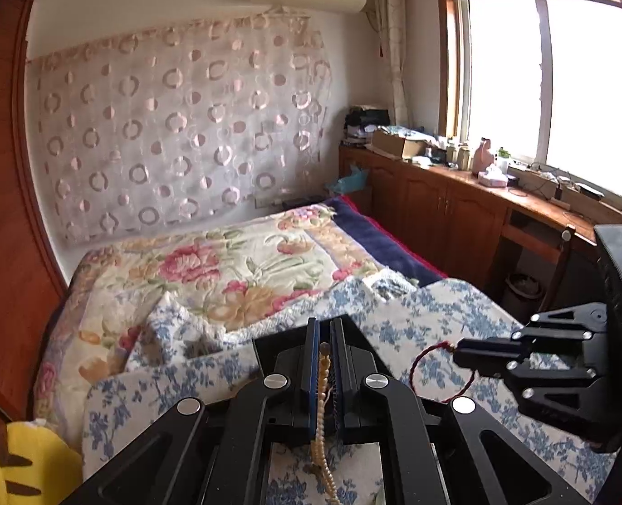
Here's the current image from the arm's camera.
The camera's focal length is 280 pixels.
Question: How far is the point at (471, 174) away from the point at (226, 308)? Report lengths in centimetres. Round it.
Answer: Roughly 154 cm.

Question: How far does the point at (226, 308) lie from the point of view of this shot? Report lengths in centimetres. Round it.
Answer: 86 cm.

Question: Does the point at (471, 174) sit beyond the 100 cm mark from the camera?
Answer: yep

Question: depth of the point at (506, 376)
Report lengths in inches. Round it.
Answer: It's about 6 in away.

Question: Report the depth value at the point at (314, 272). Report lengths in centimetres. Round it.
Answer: I'd say 104 cm.

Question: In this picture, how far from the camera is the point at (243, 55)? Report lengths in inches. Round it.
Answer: 63 in from the camera.

